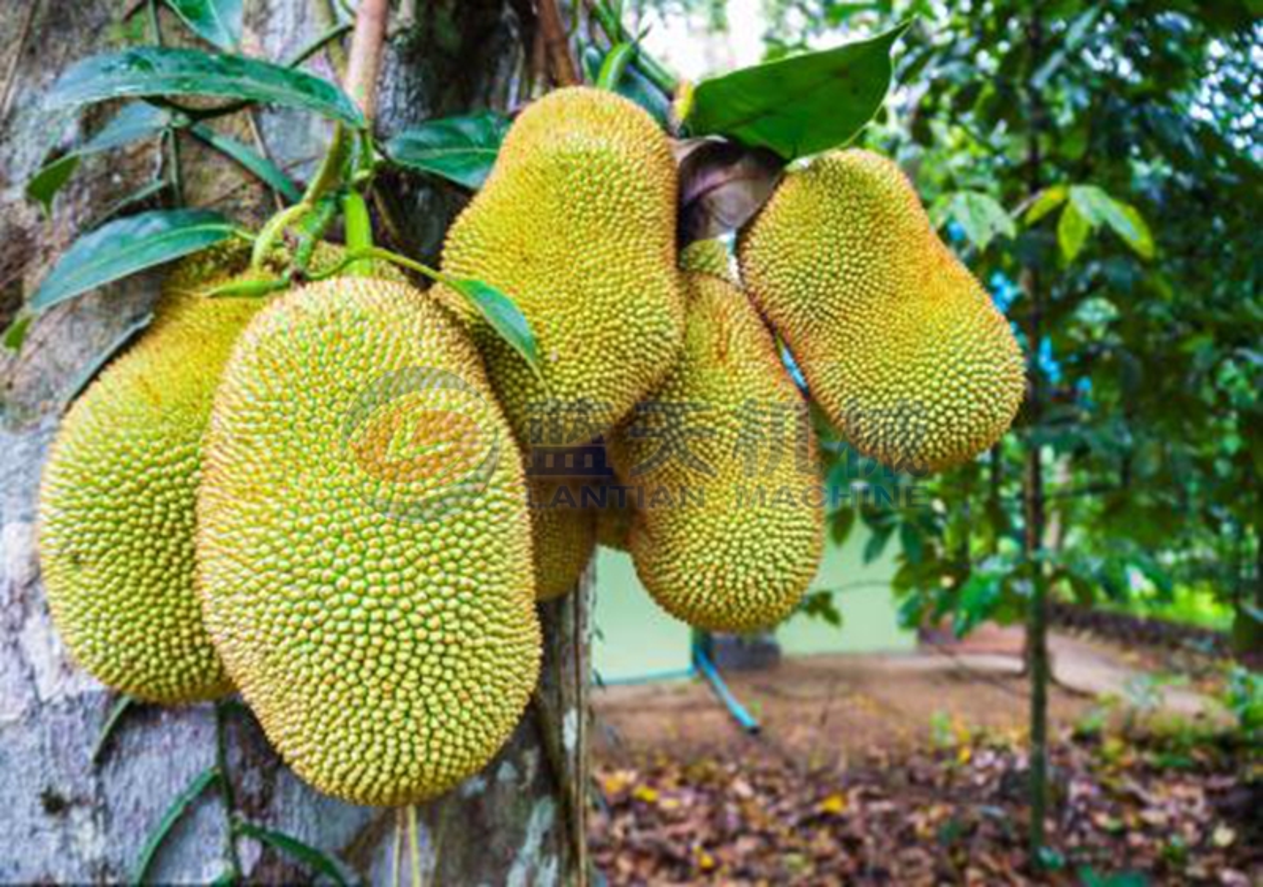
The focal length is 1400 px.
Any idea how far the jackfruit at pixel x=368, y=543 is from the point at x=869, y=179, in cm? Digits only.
60.6
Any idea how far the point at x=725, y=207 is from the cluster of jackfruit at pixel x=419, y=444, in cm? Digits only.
41.0
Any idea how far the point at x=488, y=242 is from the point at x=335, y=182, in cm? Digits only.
13.5
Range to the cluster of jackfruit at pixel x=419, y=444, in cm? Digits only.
103.6
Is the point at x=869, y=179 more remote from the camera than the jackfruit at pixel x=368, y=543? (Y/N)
Y.
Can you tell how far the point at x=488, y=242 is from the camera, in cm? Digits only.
114.9
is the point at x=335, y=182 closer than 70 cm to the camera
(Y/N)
N.
